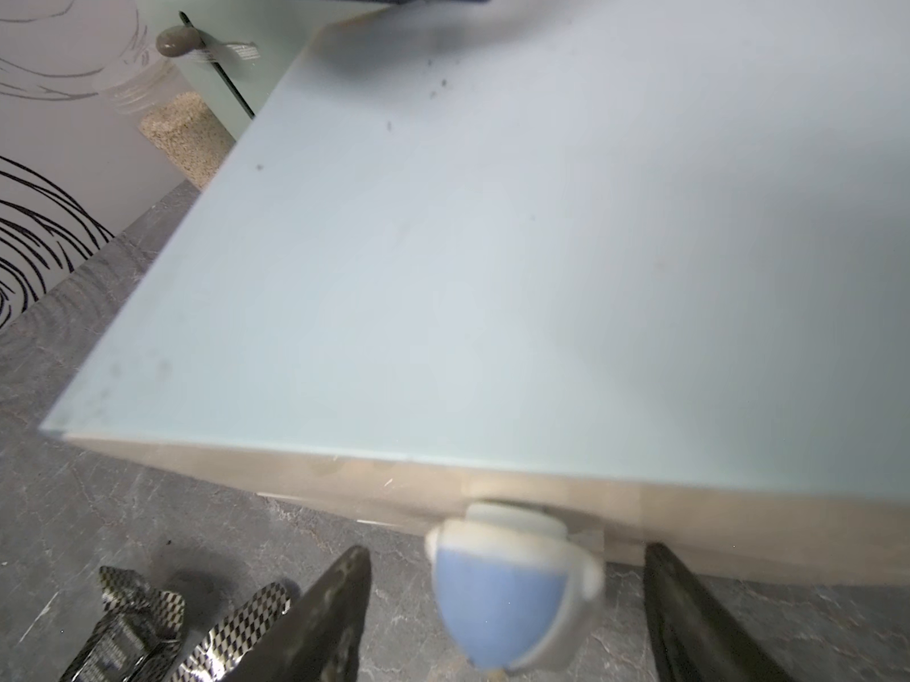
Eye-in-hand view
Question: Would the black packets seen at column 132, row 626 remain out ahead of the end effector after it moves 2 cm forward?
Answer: yes

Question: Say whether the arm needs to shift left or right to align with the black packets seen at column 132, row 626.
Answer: left

